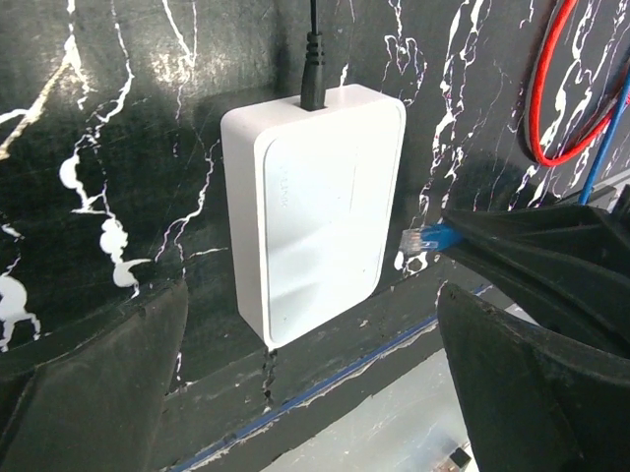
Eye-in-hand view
the surface at x=472, y=85 depth (from camera) - 224 mm
measured depth of the surface at x=575, y=445 - 71 mm
the surface at x=352, y=63 to the surface at x=72, y=278 straight line - 127 mm
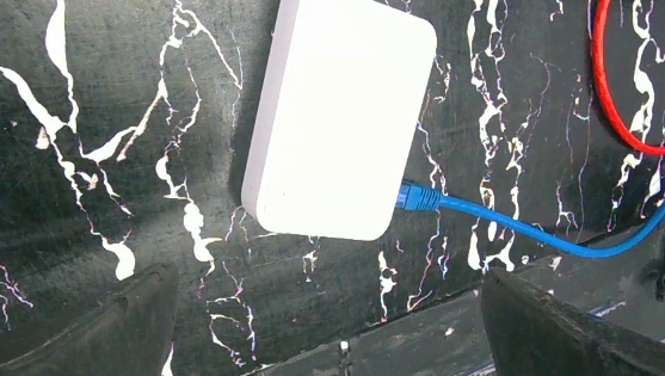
the surface at x=41, y=4 depth (from camera) - 183 mm
measured depth of the surface at x=24, y=48 - 184 mm
the surface at x=99, y=364 to the surface at x=198, y=221 straight line - 132 mm
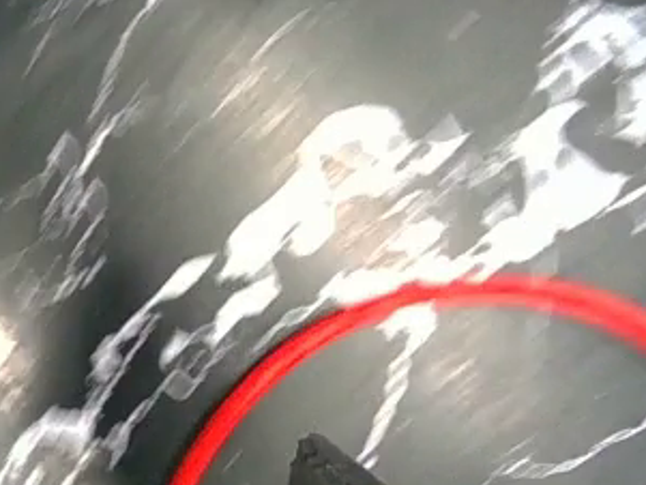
the surface at x=93, y=50 depth (from camera) - 222 mm
measured depth of the surface at x=417, y=95 - 237 mm
the surface at x=95, y=177 to the surface at x=93, y=50 straight line - 30 mm
